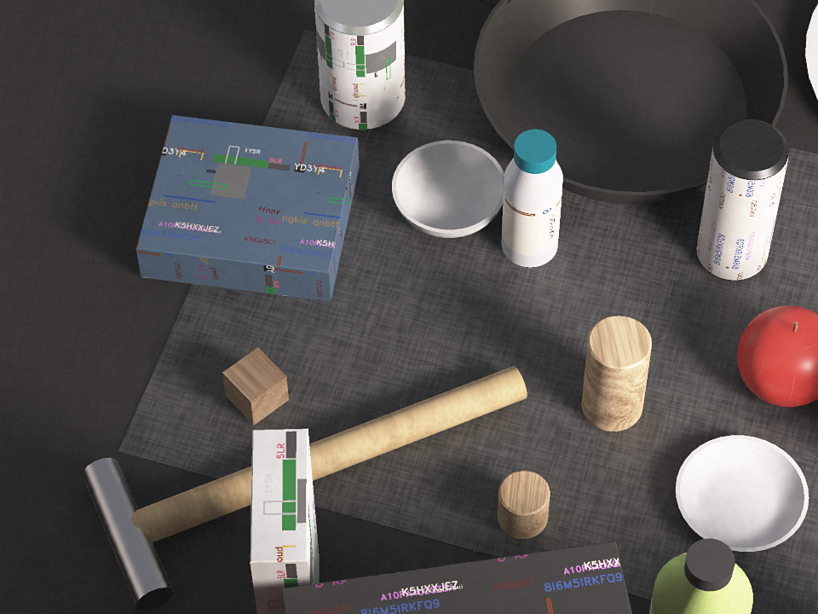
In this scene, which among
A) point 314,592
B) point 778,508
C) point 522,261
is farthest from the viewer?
point 522,261

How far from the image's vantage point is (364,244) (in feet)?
5.862

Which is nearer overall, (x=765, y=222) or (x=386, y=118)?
(x=765, y=222)

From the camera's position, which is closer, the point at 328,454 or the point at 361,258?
the point at 328,454

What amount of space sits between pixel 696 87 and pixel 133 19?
0.453 metres

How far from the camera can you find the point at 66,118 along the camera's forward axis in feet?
6.088

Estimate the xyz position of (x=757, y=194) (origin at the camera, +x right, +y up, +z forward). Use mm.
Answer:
(244, 79, 1670)

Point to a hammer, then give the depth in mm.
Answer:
(234, 488), 1644 mm

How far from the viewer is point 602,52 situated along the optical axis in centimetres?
188.1

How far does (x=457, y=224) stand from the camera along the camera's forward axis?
179.1cm

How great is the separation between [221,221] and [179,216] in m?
0.031

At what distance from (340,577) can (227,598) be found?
78 millimetres

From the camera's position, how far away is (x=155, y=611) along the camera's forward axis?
5.322 ft

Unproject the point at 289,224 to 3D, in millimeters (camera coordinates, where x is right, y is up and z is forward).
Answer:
(-88, 60, 1749)

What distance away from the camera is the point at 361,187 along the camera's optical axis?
1.816 metres

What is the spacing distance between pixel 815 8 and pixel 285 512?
685 mm

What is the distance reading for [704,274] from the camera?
69.65 inches

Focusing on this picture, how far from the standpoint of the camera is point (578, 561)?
1.462 metres
